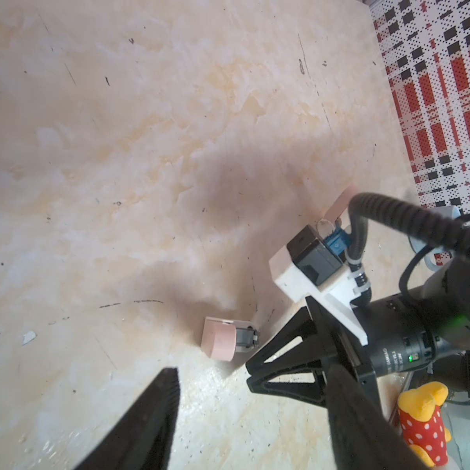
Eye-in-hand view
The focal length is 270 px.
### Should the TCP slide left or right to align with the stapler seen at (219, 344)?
Left

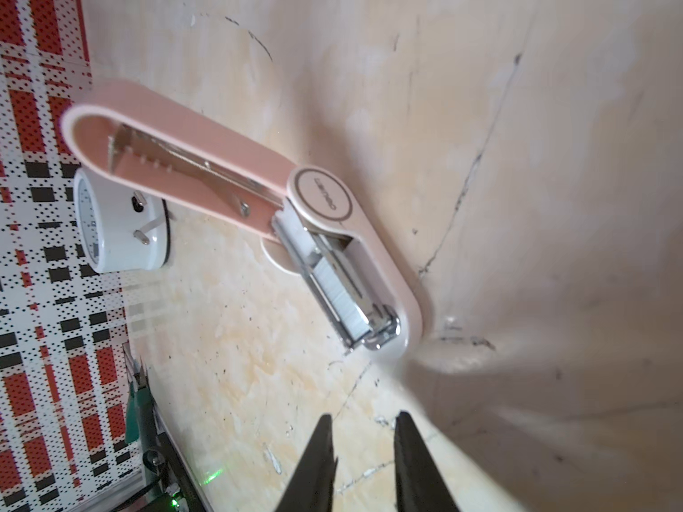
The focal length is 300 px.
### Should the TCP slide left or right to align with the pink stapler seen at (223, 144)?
Left

